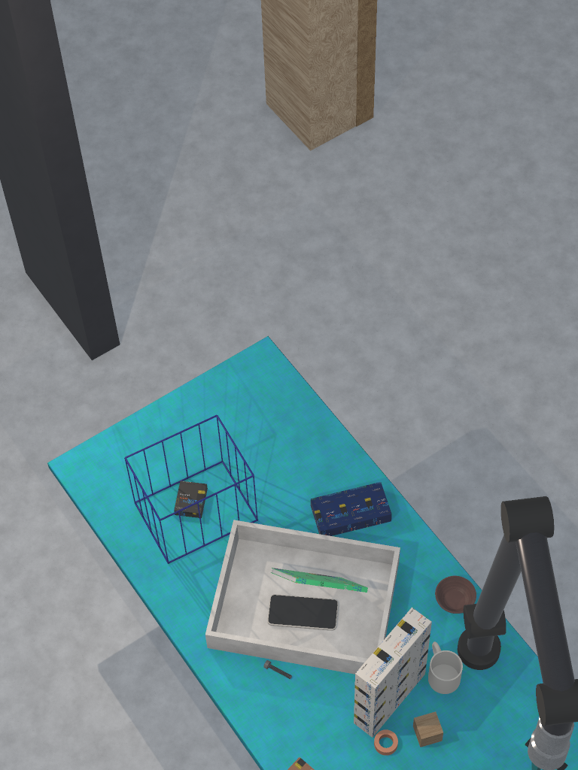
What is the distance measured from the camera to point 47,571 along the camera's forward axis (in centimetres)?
444.6

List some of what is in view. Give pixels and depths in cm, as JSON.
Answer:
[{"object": "bowl", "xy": [454, 594], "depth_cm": 362.5}, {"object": "box", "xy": [190, 496], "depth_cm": 376.1}]

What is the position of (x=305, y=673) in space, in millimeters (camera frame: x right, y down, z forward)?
(39, 660, 3530)

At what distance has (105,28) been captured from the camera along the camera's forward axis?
565.0cm

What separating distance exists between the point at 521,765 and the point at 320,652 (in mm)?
504

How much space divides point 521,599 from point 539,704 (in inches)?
63.35

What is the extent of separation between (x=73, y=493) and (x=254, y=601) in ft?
1.774

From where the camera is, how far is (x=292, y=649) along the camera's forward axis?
137.11 inches

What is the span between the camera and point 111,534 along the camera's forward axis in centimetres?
373.8

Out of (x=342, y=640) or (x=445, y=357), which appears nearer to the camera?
(x=342, y=640)

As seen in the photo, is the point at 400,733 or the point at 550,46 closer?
the point at 400,733

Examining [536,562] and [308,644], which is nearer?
[536,562]

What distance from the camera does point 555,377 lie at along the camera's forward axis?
187.78 inches

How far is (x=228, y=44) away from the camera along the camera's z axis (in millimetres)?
5591

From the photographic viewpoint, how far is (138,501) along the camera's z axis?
12.406ft

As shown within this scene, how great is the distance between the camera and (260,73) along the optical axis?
5509mm

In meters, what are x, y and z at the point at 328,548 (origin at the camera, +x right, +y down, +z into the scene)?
(0.094, 0.389, 3.668)

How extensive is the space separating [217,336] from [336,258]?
0.487 m
